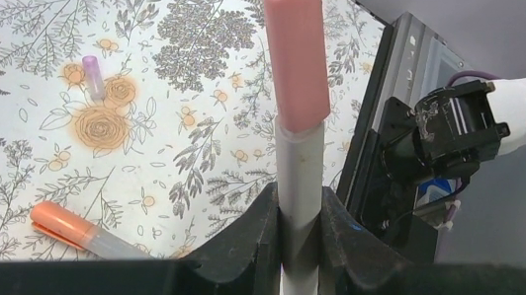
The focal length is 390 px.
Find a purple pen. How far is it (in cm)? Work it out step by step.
Location: (90, 63)
Opposite edges: (88, 56), (99, 99)
Apparent size = sqrt((99 - 88)^2 + (99 - 56)^2) = 44 px
Physical size: about 4.0 cm
Distance from the camera = focal length * physical size / apparent size = 390 * 4.0 / 44 = 35.5 cm
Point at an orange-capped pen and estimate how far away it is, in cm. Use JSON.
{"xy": [55, 221], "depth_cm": 27.6}
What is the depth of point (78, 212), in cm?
30.3
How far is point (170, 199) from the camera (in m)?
0.341
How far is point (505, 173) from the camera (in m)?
0.605
